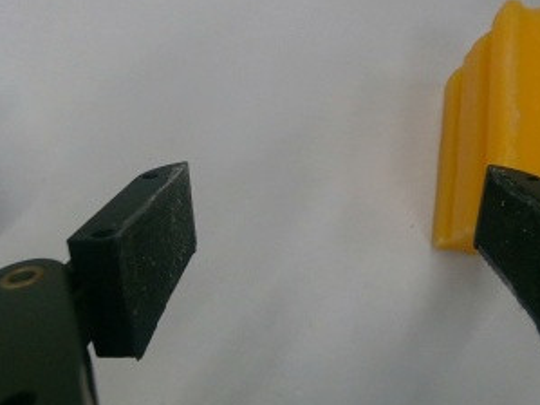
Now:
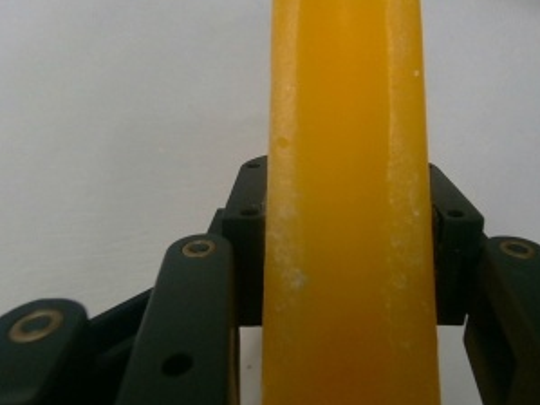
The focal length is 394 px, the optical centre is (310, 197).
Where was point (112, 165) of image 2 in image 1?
[334, 97]
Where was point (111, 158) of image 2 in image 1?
[333, 93]
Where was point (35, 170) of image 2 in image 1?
[287, 93]
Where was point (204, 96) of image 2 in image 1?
[391, 67]
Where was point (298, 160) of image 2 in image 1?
[491, 80]
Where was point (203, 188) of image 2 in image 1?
[387, 119]
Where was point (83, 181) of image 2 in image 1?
[316, 104]
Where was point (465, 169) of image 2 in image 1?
out of view
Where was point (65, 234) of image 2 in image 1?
[304, 132]
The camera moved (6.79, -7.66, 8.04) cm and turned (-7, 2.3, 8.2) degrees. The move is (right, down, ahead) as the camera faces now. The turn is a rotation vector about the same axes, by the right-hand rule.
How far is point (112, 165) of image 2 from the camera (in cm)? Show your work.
Match in image 1: (334, 97)
Lens distortion: small
With the camera's turn undone = (334, 97) rotated by (7, -2.3, -8.2) degrees = (300, 43)
Shift in x = 300 - 112 = 188 px
Pixels from centre = 300 - 310 = -10 px
Depth = (focal length × move right - pixels from centre × move ahead) / shift = (394 × 6.79 - (-10) × 8.04) / 188 = (2675.26 - (-80.4)) / 188 = 2755.66 / 188 = 14.7 cm
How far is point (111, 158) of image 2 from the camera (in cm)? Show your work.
Match in image 1: (333, 93)
Lens distortion: small
With the camera's turn undone = (333, 93) rotated by (7, -2.3, -8.2) degrees = (299, 39)
Shift in x = 299 - 111 = 188 px
Pixels from centre = 299 - 310 = -11 px
Depth = (focal length × move right - pixels from centre × move ahead) / shift = (394 × 6.79 - (-11) × 8.04) / 188 = (2675.26 - (-88.44)) / 188 = 2763.7 / 188 = 14.7 cm
